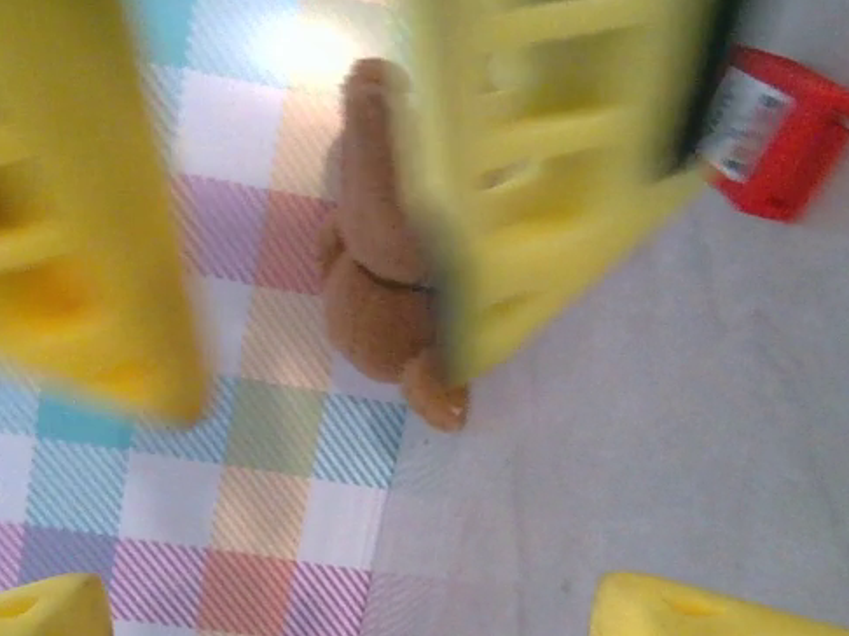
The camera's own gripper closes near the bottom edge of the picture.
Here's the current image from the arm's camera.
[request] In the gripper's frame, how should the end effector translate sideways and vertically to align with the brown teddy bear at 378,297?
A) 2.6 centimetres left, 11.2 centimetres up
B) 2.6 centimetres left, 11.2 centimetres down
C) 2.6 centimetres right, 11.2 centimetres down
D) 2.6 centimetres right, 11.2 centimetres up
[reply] C
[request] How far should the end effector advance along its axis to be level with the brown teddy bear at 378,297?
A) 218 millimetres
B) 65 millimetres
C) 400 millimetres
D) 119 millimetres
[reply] C
